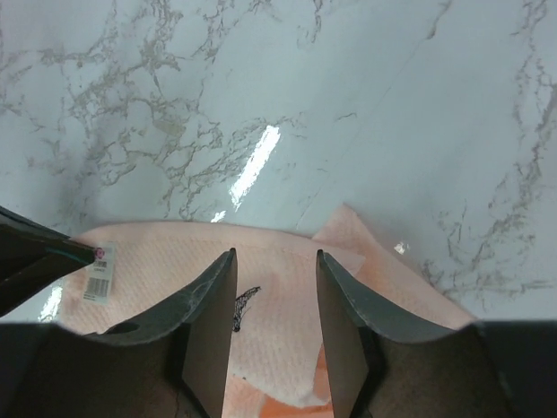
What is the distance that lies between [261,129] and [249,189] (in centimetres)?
4.1

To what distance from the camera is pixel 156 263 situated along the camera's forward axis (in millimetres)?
257

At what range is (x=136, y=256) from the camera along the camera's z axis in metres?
0.262

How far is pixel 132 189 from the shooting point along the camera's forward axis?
0.262 meters

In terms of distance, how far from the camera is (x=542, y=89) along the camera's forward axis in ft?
0.618

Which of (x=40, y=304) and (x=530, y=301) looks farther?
(x=40, y=304)

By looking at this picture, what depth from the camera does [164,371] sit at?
60 mm

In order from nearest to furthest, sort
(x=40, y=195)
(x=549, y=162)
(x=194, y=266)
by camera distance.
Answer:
(x=549, y=162) < (x=194, y=266) < (x=40, y=195)

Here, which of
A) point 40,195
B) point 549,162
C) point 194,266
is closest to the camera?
point 549,162

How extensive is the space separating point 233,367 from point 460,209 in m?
0.165

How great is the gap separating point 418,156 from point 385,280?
7.9cm

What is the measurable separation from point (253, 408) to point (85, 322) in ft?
0.488

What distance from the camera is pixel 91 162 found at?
269 mm

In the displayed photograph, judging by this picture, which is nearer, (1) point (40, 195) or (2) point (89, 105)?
(2) point (89, 105)

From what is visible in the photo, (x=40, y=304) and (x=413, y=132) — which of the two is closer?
(x=413, y=132)

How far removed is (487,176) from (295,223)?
0.385 ft

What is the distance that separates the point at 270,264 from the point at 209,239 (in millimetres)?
48

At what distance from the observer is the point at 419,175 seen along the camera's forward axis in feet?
0.686

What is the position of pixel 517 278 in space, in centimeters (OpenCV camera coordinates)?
(13.9, 4.1, 20.2)

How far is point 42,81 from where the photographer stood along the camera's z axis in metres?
0.272

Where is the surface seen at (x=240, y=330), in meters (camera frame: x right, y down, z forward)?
(-0.023, 0.075, 0.215)

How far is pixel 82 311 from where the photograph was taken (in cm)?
27.7

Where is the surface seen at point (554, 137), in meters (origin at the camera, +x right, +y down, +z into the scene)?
(0.151, -0.039, 0.189)
